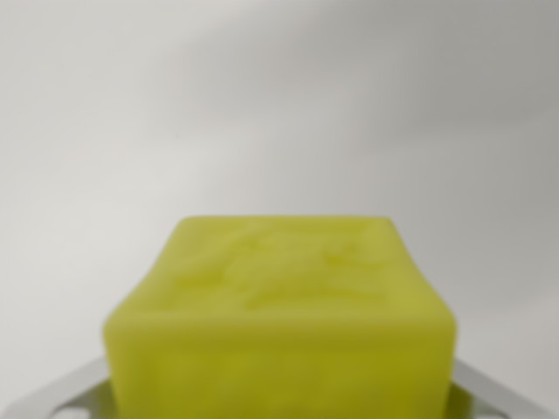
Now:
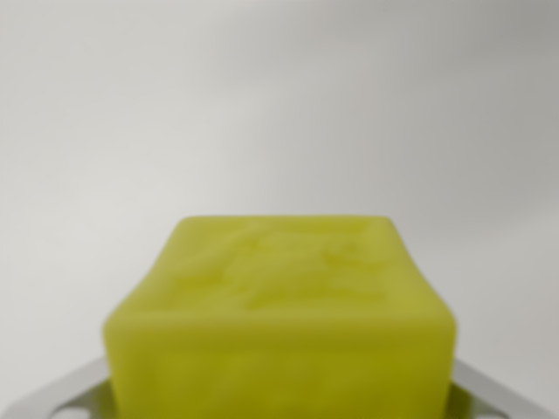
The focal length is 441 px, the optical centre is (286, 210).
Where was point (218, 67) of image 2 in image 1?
[189, 63]
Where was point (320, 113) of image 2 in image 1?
[330, 125]
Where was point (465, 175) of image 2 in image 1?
[525, 209]
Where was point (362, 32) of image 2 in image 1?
[388, 14]
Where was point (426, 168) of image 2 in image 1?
[473, 200]
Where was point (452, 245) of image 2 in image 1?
[505, 300]
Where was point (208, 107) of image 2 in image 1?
[176, 118]
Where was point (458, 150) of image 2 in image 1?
[518, 175]
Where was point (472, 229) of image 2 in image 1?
[533, 278]
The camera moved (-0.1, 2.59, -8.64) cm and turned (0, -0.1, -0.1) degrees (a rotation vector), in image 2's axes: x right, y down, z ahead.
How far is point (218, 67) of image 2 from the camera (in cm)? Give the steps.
Match in image 1: (189, 63)
Lens distortion: small
Corrected for the turn = (189, 63) rotated by (0, 0.1, 0.1) degrees = (190, 63)
Parallax in x = 190 − 218 = -28 px
Pixels from centre = 190 − 286 = -96 px
Depth = (focal length × move right − pixels from centre × move ahead) / parallax = (441 × (-0.1) − (-96) × (-8.64)) / (-28) = (-44.1 − 829.44) / (-28) = -873.54 / (-28) = 31.2 cm
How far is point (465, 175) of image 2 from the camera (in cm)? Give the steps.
Match in image 1: (525, 209)
Lens distortion: small
Corrected for the turn = (525, 209) rotated by (0, 0.1, 0.1) degrees = (526, 209)
Parallax in x = 526 − 465 = 61 px
Pixels from centre = 526 − 286 = 240 px
Depth = (focal length × move right − pixels from centre × move ahead) / parallax = (441 × (-0.1) − 240 × (-8.64)) / 61 = (-44.1 − (-2073.6)) / 61 = 2029.5 / 61 = 33.3 cm
